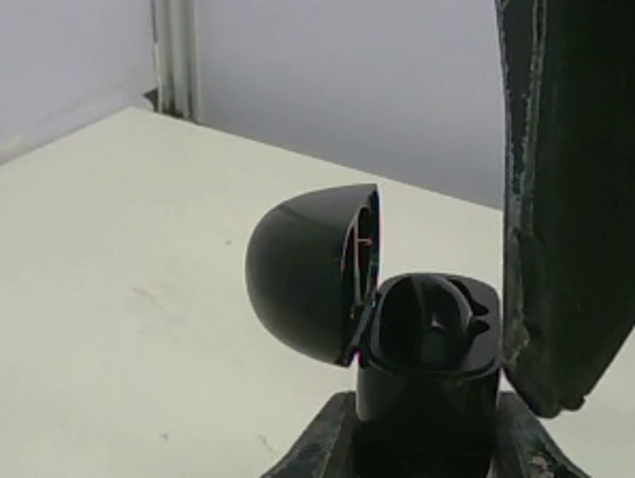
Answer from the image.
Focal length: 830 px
The distance between the camera and pixel x=275, y=404 comes out to 526mm.
Relative to the camera, pixel x=122, y=88 sits at a depth of 923mm.
Looking at pixel x=625, y=52 and pixel x=197, y=201, the one further back is pixel x=197, y=201.
Looking through the camera, pixel x=329, y=203 is about 127mm away.
The z-distance from the camera to pixel x=457, y=26 is 784mm.
From the lens, pixel x=433, y=33 is about 800mm away.
The distance of pixel x=275, y=404 from pixel x=625, y=52 is about 441mm.
